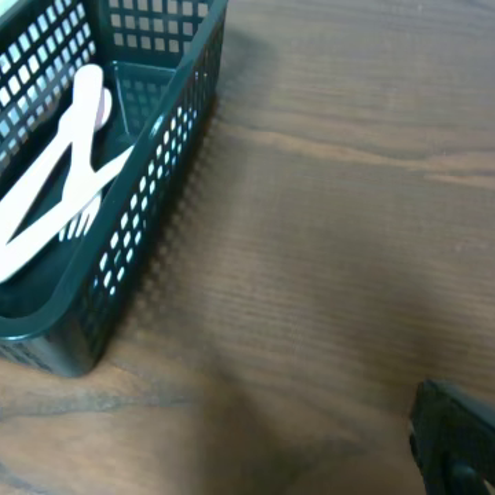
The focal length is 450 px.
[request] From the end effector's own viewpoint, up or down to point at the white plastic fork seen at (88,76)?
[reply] Up
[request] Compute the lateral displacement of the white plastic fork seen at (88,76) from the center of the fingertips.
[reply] 3.4 inches to the left
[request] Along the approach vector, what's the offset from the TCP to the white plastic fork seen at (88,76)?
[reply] 11.4 inches
